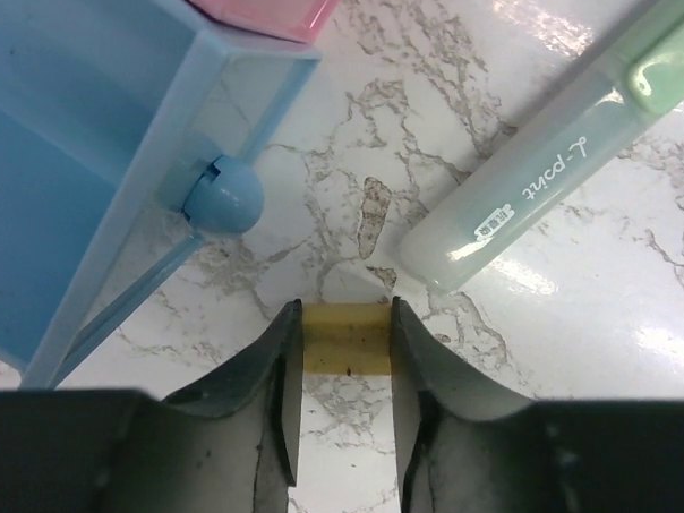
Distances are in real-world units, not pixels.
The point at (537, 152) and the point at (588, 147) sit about 1.3 centimeters from each other.
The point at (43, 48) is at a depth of 12.9 centimeters.
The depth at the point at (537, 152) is 11.8 centimeters.
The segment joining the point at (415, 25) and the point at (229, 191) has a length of 7.1 centimeters.
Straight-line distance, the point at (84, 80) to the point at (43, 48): 1.3 centimeters.
